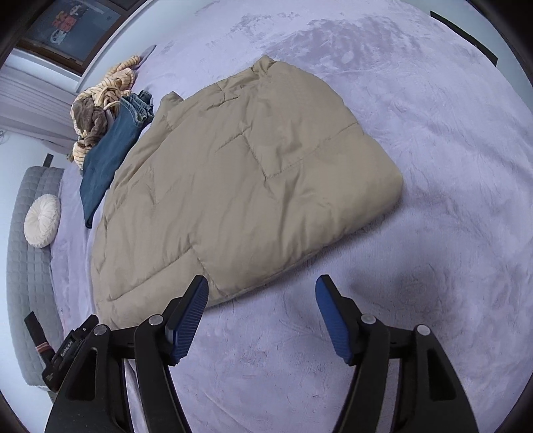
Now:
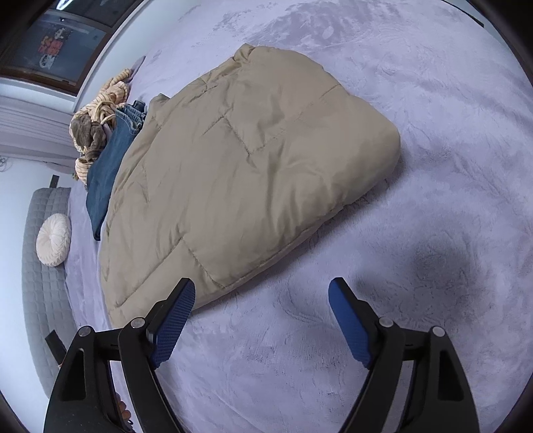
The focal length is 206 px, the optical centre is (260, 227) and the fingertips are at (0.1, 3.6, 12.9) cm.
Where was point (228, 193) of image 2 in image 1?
[242, 212]
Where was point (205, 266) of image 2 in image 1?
[212, 276]
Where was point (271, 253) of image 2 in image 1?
[276, 271]
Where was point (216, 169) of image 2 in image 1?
[231, 186]
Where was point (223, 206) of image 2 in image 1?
[236, 224]
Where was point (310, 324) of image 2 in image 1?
[301, 334]
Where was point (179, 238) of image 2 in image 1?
[188, 247]
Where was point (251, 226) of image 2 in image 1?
[262, 247]
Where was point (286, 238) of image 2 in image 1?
[292, 260]
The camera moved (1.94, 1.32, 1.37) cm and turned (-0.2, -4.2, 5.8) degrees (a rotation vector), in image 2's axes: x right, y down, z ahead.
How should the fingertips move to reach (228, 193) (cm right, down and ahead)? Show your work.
Match in image 1: (242, 212)
Lens distortion: small
Corrected for the turn = (242, 212) rotated by (0.2, 4.2, -5.8) degrees = (256, 212)
Parallax in x = 256 - 228 = 28 px
Pixels from centre = 256 - 260 = -4 px
Depth = (focal length * move right - pixels from centre * move ahead) / parallax = (206 * 1.94 - (-4) * 1.37) / 28 = (399.64 - (-5.48)) / 28 = 405.12 / 28 = 14.5 cm
Right of the camera = (x - centre x) * depth / focal length = (228 - 260) * 14.5 / 206 = -2.3 cm
Down from the camera = (y - centre y) * depth / focal length = (193 - 227) * 14.5 / 206 = -2.4 cm
Offset = (right, down, depth) - fingertips = (-2.3, -2.4, 14.5) - (0.1, 3.6, 12.9) = (-2.4, -6.0, 1.6) cm
Would closing now pinch that exact spot? no
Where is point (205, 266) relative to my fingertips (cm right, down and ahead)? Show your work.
Match in image 1: (212, 276)
Lens distortion: small
Corrected for the turn = (212, 276) rotated by (0.2, 4.2, -5.8) degrees = (233, 278)
Parallax in x = 233 - 205 = 28 px
Pixels from centre = 233 - 260 = -27 px
Depth = (focal length * move right - pixels from centre * move ahead) / parallax = (206 * 1.94 - (-27) * 1.37) / 28 = (399.64 - (-36.99)) / 28 = 436.63 / 28 = 15.6 cm
Right of the camera ≈ -4.4 cm
Down from the camera ≈ 3.1 cm
Offset = (right, down, depth) - fingertips = (-4.4, 3.1, 15.6) - (0.1, 3.6, 12.9) = (-4.5, -0.5, 2.7) cm
Would closing now pinch that exact spot? no
